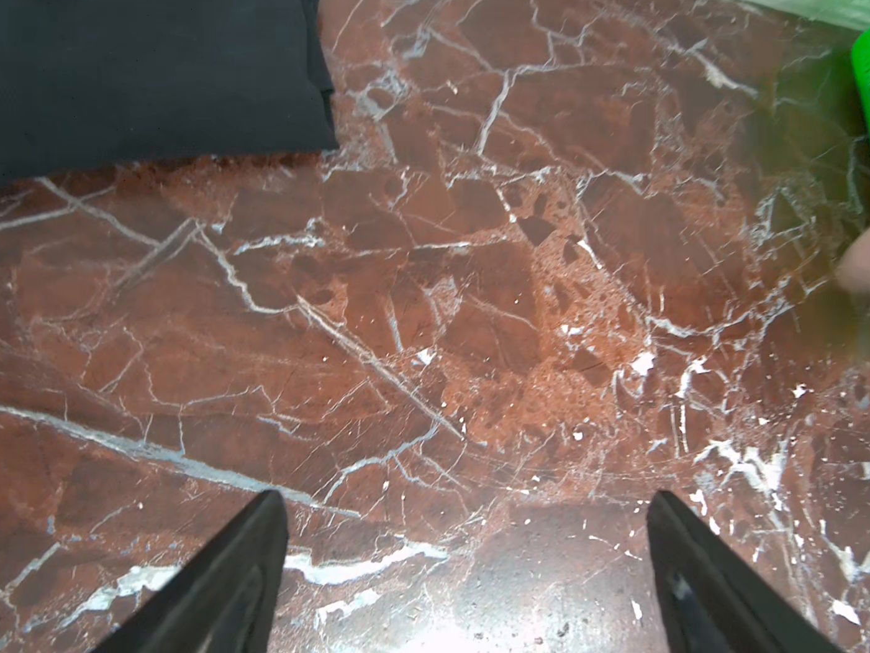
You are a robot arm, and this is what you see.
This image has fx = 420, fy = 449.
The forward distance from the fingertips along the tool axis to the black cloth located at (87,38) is 20.9 centimetres.
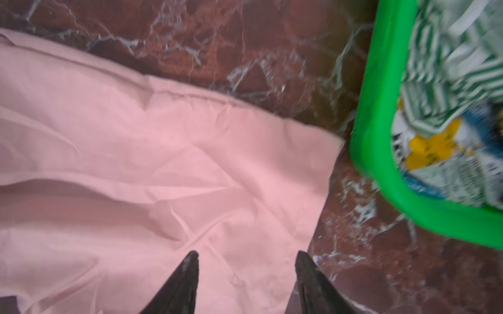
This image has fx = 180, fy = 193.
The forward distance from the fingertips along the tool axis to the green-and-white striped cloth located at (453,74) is 13.1 centimetres.
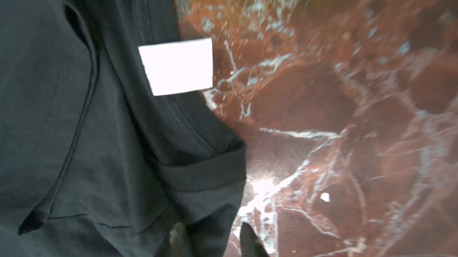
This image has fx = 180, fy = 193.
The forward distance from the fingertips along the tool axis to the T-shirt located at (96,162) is 4.9 centimetres.
